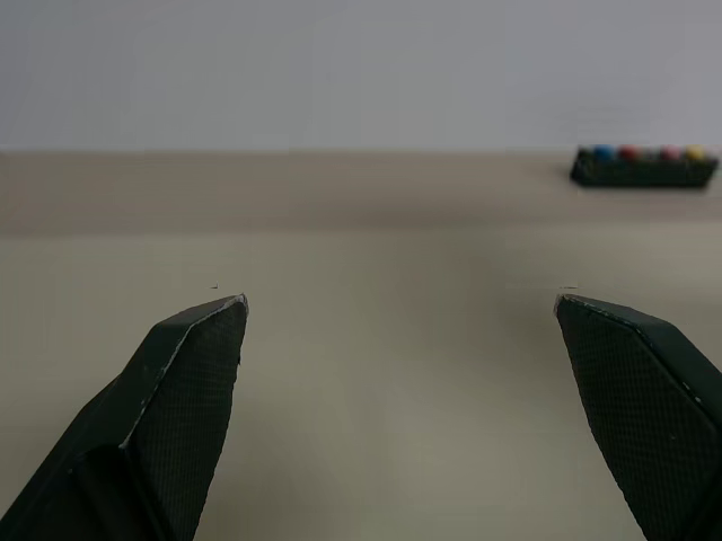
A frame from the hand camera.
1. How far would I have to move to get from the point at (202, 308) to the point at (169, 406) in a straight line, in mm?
26mm
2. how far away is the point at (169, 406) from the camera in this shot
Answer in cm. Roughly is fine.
Roughly 6cm from the viewpoint.
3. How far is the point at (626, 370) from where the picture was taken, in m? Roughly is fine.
It's about 0.08m away.
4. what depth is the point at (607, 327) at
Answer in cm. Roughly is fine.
That's 8cm.
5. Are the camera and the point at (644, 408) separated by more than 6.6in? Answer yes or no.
no
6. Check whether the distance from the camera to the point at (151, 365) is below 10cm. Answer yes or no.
yes
